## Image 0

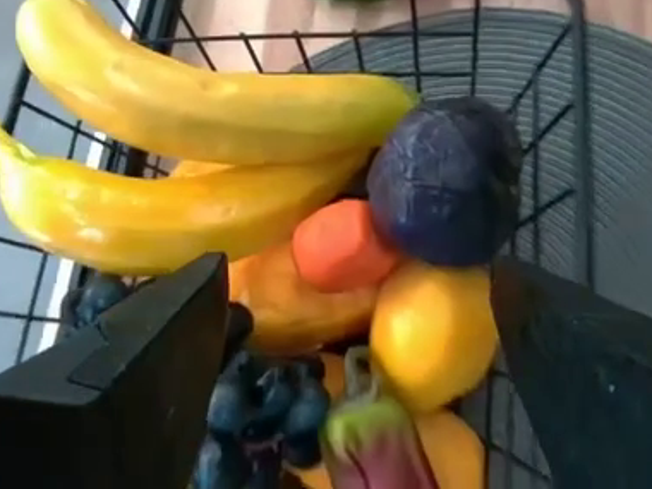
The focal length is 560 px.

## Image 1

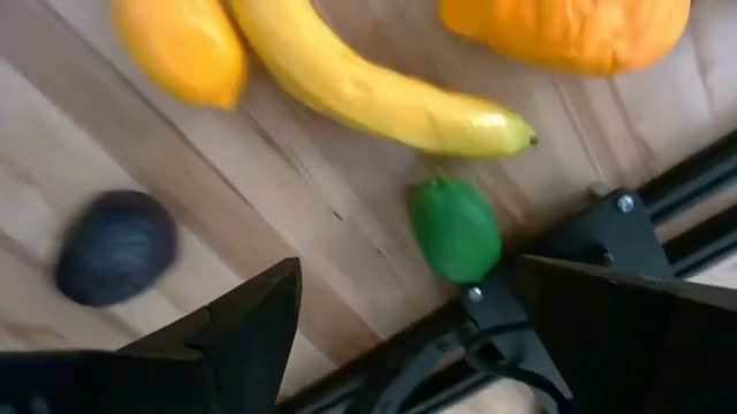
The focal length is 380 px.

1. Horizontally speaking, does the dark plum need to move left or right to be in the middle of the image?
right
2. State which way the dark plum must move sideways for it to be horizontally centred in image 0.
left
